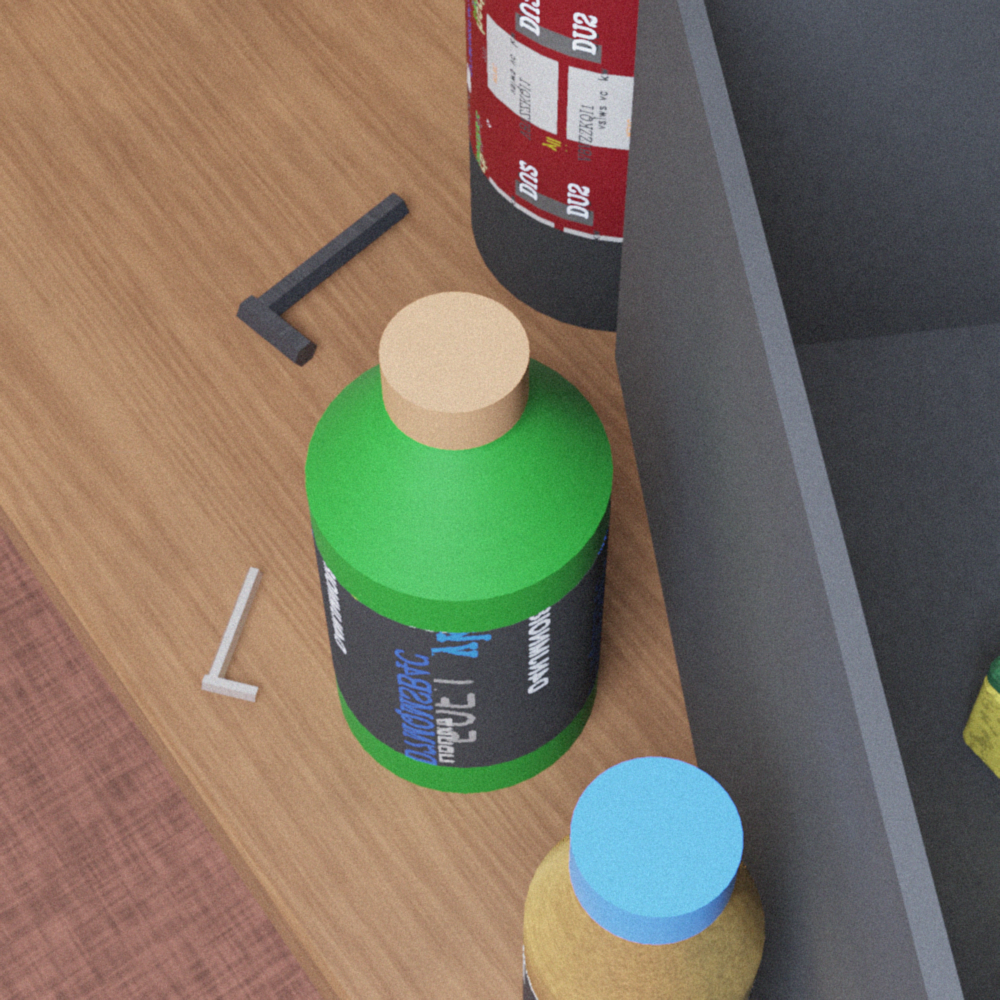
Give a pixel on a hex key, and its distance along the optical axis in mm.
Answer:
(312, 276), 591 mm

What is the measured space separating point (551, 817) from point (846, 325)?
0.546 feet

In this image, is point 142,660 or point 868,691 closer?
point 868,691

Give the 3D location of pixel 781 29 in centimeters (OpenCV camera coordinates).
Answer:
(6.5, -10.8, 47.6)

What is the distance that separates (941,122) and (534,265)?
0.122 metres

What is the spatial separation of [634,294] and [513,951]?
16.7 cm

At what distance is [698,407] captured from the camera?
0.452m

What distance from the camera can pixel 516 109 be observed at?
529 mm

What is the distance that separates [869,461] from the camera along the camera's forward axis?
561mm

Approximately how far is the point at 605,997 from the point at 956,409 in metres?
0.247

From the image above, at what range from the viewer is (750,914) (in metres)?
0.386

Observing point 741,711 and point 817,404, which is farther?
point 817,404

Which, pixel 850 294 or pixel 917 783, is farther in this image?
pixel 850 294

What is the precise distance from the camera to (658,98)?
45.8 centimetres

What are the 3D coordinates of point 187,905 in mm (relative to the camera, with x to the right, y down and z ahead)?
(-181, 235, 1199)

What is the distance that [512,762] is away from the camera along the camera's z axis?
0.501m

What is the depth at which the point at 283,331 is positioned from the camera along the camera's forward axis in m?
0.580

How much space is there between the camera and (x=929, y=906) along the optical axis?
1.038 feet
